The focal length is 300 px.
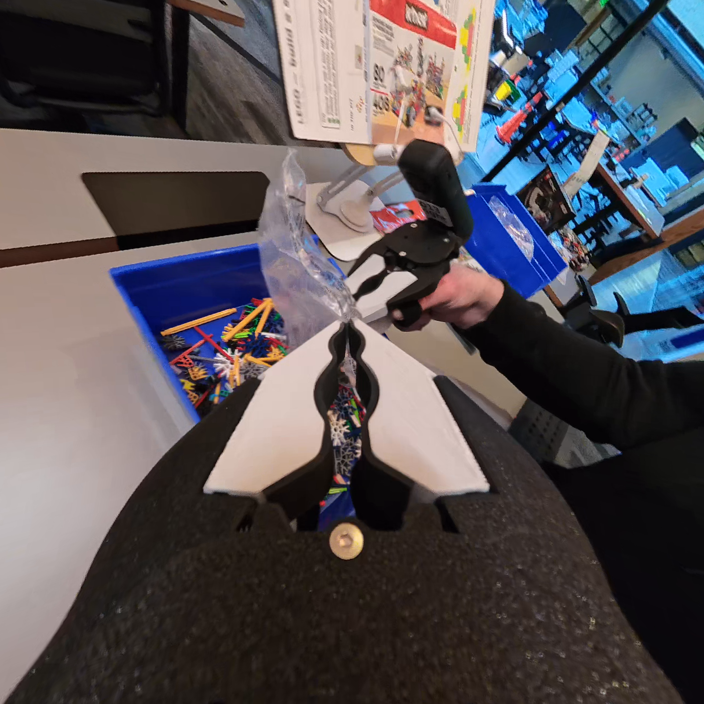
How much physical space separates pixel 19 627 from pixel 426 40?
69.8 cm

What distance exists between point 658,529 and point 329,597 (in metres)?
0.395

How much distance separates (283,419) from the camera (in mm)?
80

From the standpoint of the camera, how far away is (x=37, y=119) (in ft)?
4.042

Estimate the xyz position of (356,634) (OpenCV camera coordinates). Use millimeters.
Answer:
(1, 39, 41)

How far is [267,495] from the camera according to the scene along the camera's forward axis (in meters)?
0.063

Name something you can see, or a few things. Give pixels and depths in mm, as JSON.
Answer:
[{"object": "black sleeve", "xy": [557, 356], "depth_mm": 387}, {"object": "bin", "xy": [183, 289], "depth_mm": 289}, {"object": "toy box", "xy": [381, 65], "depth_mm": 344}, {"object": "white table", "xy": [57, 381], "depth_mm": 264}]

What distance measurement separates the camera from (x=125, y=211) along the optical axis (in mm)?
359

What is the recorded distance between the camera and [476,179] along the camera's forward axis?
363.2 centimetres

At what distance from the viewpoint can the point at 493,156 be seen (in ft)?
14.564

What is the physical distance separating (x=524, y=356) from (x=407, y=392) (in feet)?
1.203

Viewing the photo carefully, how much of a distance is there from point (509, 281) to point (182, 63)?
1.986 metres

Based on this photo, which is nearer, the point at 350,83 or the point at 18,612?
the point at 18,612

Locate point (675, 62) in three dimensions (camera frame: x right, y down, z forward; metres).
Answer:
(5.095, -4.547, 4.645)

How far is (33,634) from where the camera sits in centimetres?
20.3

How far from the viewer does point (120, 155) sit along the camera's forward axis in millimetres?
386

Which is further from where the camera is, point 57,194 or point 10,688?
point 57,194

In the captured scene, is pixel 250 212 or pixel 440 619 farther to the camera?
pixel 250 212
